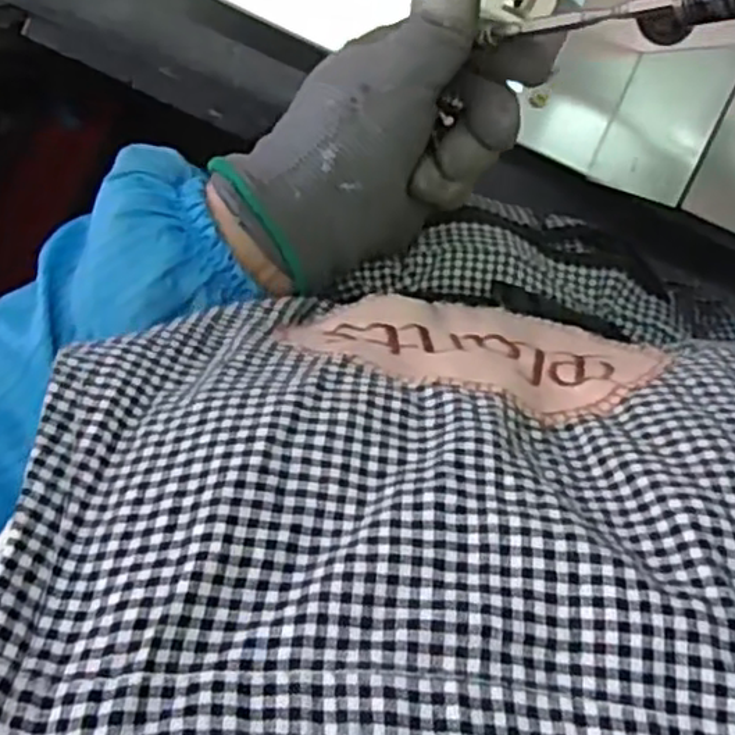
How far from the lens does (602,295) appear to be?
1.242ft

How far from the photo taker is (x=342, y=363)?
0.793 feet

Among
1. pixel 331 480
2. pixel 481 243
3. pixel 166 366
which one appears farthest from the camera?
pixel 481 243

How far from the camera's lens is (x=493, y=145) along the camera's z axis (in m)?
0.337

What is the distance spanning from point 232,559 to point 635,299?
0.808ft

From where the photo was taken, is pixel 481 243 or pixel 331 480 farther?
pixel 481 243

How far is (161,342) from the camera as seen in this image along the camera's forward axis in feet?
0.823

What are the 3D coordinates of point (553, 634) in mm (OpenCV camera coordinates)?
(36, 49, 187)

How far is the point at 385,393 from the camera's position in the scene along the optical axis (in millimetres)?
231

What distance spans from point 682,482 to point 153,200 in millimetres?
201

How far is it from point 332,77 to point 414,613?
20.7 cm

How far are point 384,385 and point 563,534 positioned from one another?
0.061 meters

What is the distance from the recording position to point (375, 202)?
13.13 inches

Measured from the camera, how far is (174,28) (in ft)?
1.550

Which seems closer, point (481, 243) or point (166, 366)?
point (166, 366)

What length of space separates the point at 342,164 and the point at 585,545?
172mm

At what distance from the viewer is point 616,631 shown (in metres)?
0.186

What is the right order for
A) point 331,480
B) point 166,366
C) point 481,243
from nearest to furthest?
1. point 331,480
2. point 166,366
3. point 481,243

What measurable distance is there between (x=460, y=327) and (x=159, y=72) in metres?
0.286

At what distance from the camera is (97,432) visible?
21.8 centimetres

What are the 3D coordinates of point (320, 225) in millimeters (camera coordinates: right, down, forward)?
(-18, -56, 327)

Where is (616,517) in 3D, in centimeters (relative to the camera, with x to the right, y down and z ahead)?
(5.7, 3.1, 21.1)
